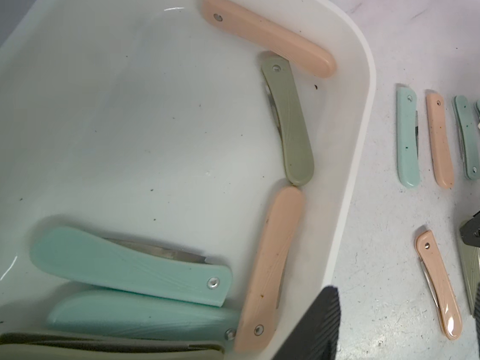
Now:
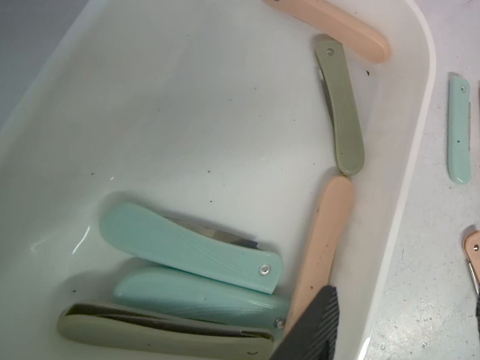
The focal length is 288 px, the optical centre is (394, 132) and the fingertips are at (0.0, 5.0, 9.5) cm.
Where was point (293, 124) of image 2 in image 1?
[241, 139]
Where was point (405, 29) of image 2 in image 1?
[347, 45]
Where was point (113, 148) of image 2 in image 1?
[44, 172]
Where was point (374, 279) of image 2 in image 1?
[320, 281]
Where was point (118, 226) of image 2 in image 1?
[52, 252]
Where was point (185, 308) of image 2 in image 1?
[127, 328]
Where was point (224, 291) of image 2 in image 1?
[171, 308]
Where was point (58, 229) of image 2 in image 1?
out of view
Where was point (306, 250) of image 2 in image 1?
[256, 261]
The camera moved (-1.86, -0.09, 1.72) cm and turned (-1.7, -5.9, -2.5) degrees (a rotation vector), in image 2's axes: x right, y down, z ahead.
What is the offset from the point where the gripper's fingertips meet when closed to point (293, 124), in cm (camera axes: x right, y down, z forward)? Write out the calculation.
In image 1: (241, 139)
Lens distortion: small
With the camera's turn undone = (241, 139) rotated by (1.7, 5.9, 2.5) degrees = (277, 125)
Disparity in x = 277 - 293 = -16 px
Pixels from centre = 277 - 394 = -117 px
Depth = (focal length * move right - pixels from centre * move ahead) / disparity = (288 * (-1.86) - (-117) * 1.72) / (-16) = (-535.68 - (-201.24)) / (-16) = -334.44 / (-16) = 20.9 cm
Right of the camera = (x - centre x) * depth / focal length = (293 - 394) * 20.9 / 288 = -7.3 cm
Down from the camera = (y - centre y) * depth / focal length = (124 - 132) * 20.9 / 288 = -0.6 cm
From the fingertips = (right, down, depth) - fingertips = (-7.3, -0.6, 20.9) - (0.0, 5.0, 9.5) = (-7.3, -5.6, 11.4) cm
Between the fingers? no
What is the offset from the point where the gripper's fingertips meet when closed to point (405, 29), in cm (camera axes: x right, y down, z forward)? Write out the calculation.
In image 1: (347, 45)
Lens distortion: small
With the camera's turn undone = (347, 45) rotated by (1.7, 5.9, 2.5) degrees = (381, 35)
Disparity in x = 381 - 405 = -24 px
Pixels from centre = 381 - 394 = -13 px
Depth = (focal length * move right - pixels from centre * move ahead) / disparity = (288 * (-1.86) - (-13) * 1.72) / (-24) = (-535.68 - (-22.36)) / (-24) = -513.32 / (-24) = 21.4 cm
Right of the camera: about 0.8 cm
Down from the camera: about -7.2 cm
From the fingertips = (right, down, depth) - fingertips = (0.8, -7.2, 21.4) - (0.0, 5.0, 9.5) = (0.8, -12.2, 11.9) cm
Between the fingers? no
